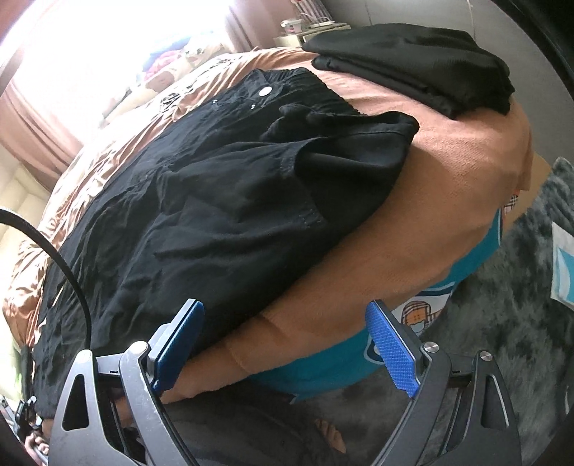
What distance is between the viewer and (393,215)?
0.525 ft

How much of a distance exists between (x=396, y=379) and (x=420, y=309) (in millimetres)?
323

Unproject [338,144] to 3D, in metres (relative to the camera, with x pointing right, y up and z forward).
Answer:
(0.046, 0.085, 0.179)

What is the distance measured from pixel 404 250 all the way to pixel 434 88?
20.7cm

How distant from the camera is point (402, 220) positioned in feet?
0.518

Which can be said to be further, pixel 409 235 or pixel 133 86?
pixel 133 86

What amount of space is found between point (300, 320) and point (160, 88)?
1555mm

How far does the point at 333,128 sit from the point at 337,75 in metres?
0.200

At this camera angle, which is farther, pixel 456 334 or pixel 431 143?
pixel 456 334

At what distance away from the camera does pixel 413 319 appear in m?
0.337

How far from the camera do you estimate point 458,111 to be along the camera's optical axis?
6.81 inches

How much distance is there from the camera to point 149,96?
1.011 metres

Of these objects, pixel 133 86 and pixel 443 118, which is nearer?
pixel 443 118

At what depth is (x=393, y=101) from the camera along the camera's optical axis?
0.220m

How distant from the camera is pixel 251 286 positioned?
5.88 inches

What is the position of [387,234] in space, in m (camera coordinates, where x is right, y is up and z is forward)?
(0.076, 0.007, 0.158)

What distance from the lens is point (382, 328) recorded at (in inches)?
3.52
